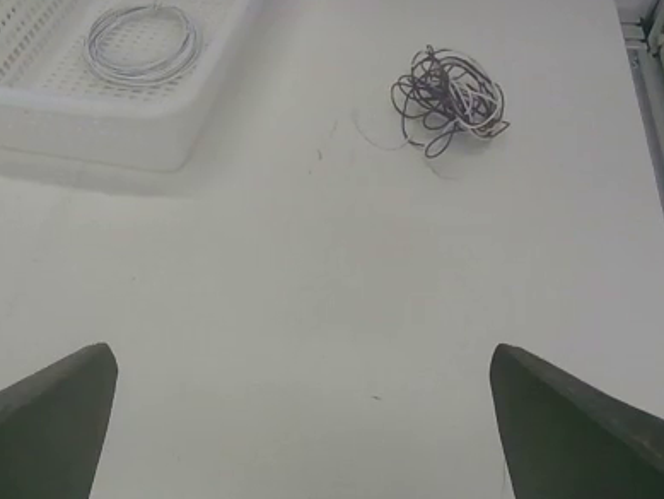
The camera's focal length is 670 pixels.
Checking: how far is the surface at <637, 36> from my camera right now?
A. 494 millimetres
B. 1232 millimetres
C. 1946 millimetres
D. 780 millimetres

D. 780 millimetres

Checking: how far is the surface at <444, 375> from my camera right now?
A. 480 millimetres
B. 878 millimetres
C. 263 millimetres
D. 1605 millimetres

A. 480 millimetres

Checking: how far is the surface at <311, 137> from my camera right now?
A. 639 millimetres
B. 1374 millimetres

A. 639 millimetres

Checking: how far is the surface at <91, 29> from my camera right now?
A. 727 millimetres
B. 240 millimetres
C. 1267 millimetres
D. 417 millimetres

A. 727 millimetres

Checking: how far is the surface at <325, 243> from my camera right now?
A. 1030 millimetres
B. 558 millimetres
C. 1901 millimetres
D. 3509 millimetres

B. 558 millimetres

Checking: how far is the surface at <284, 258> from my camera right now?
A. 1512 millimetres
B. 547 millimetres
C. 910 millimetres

B. 547 millimetres

